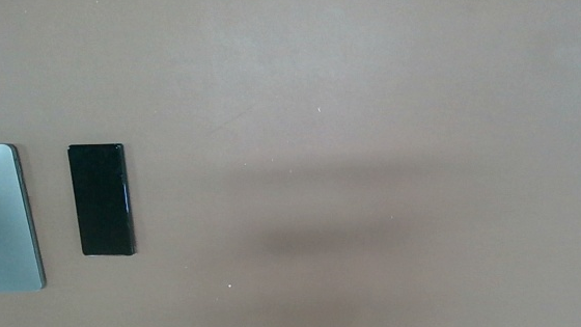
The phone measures seventy-five millimetres across.
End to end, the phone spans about one hundred fifty-six millimetres.
